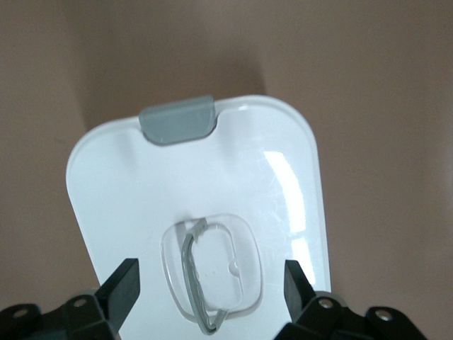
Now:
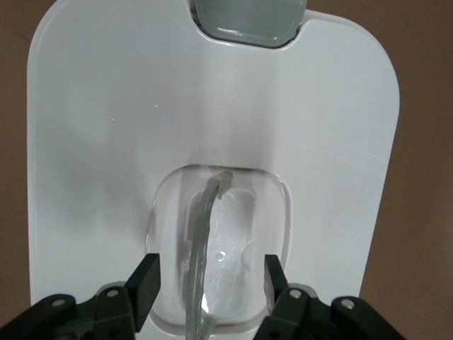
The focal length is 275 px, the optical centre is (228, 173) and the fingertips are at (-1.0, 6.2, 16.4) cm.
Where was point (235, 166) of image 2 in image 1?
[205, 216]
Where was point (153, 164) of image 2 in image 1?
[155, 228]
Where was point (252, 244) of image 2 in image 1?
[234, 260]
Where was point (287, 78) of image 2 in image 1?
[220, 151]
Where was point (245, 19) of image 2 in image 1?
[178, 127]
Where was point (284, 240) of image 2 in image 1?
[257, 252]
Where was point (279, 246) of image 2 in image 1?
[255, 257]
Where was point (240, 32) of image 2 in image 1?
[178, 135]
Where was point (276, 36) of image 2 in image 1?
[203, 130]
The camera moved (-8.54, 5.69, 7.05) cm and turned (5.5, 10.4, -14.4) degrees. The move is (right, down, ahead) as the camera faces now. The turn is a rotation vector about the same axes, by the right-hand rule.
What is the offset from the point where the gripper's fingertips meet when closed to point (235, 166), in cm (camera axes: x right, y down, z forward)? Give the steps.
In image 1: (205, 216)
Lens distortion: small
With the camera's turn undone = (205, 216) rotated by (-5.5, -10.4, 14.4) degrees = (139, 231)
Parallax in x = 139 - 235 = -96 px
Pixels from centre = 139 - 228 = -89 px
Depth = (focal length * move right - pixels from centre * move ahead) / parallax = (275 * (-8.54) - (-89) * 7.05) / (-96) = (-2348.5 - (-627.45)) / (-96) = -1721.05 / (-96) = 17.9 cm
Right of the camera = (x - centre x) * depth / focal length = (235 - 228) * 17.9 / 275 = 0.5 cm
Down from the camera = (y - centre y) * depth / focal length = (166 - 173) * 17.9 / 275 = -0.5 cm
From the fingertips = (right, down, depth) - fingertips = (0.5, -0.5, 17.9) - (-1.0, 6.2, 16.4) = (1.5, -6.7, 1.5) cm
Between the fingers? no
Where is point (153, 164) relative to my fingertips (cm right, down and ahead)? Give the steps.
In image 1: (155, 228)
Lens distortion: small
With the camera's turn undone = (155, 228) rotated by (-5.5, -10.4, 14.4) degrees = (80, 232)
Parallax in x = 80 - 153 = -73 px
Pixels from centre = 80 - 228 = -148 px
Depth = (focal length * move right - pixels from centre * move ahead) / parallax = (275 * (-8.54) - (-148) * 7.05) / (-73) = (-2348.5 - (-1043.4)) / (-73) = -1305.1 / (-73) = 17.9 cm
Right of the camera = (x - centre x) * depth / focal length = (153 - 228) * 17.9 / 275 = -4.9 cm
Down from the camera = (y - centre y) * depth / focal length = (164 - 173) * 17.9 / 275 = -0.6 cm
From the fingertips = (right, down, depth) - fingertips = (-4.9, -0.6, 17.9) - (-1.0, 6.2, 16.4) = (-3.9, -6.8, 1.5) cm
Between the fingers? no
